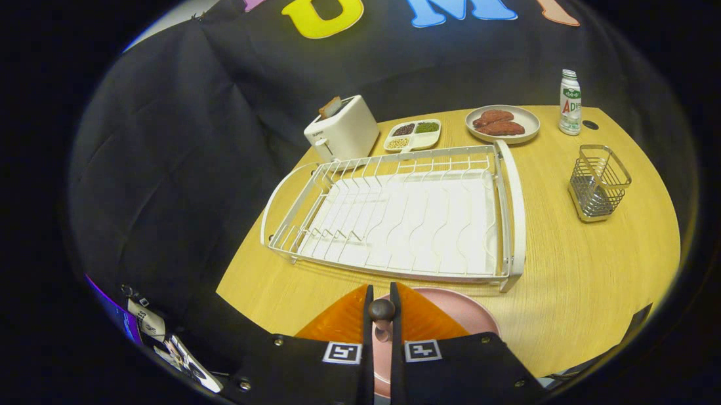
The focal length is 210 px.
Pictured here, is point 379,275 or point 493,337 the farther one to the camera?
point 379,275

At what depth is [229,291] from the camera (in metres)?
0.43

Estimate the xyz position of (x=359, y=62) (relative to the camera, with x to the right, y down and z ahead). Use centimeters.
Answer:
(-1.9, -53.7, 57.6)

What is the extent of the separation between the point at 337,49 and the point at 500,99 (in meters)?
0.58

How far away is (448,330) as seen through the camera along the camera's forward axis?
80 millimetres

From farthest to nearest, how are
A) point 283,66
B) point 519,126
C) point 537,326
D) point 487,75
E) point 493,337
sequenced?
point 283,66 > point 487,75 > point 519,126 > point 537,326 > point 493,337

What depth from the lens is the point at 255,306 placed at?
1.197ft

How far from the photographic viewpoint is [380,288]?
0.967 ft

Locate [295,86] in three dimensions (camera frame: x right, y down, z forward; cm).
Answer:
(-27.2, -52.4, 70.9)

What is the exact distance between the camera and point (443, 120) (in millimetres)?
586

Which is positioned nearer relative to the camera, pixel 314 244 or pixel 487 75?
pixel 314 244

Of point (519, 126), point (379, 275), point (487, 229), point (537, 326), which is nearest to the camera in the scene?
point (537, 326)

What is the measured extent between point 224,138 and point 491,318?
1086 mm

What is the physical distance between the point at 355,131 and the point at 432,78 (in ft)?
1.13

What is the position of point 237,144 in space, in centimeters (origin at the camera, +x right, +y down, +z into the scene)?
(-57.1, -30.0, 84.1)

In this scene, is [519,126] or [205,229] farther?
[205,229]

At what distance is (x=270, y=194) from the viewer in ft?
3.28

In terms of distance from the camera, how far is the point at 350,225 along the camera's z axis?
0.41 metres

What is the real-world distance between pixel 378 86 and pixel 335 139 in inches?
13.14

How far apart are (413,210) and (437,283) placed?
15.5 cm

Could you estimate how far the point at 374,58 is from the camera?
551 mm

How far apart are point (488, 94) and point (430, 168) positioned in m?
0.42

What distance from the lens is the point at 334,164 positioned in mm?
485
